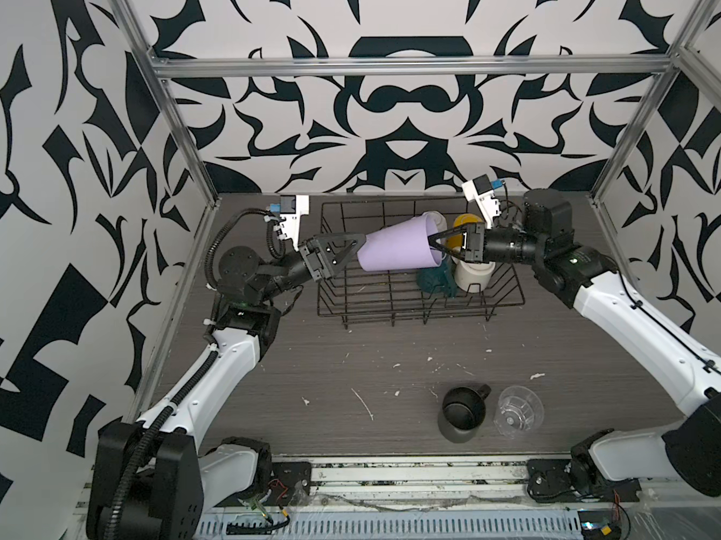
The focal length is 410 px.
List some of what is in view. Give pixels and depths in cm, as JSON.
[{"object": "black mug", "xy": [463, 409], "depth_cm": 83.5}, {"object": "clear glass cup", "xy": [520, 412], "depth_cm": 83.2}]
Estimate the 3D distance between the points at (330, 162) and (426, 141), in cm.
28.4
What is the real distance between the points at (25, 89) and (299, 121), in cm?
56.3
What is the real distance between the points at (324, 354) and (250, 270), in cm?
42.2
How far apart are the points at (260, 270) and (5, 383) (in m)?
0.418
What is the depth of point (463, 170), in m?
1.228
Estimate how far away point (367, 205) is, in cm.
106.6
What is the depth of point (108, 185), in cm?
83.3
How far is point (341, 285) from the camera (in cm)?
100.7
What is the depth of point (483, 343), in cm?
94.0
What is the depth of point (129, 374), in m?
0.893
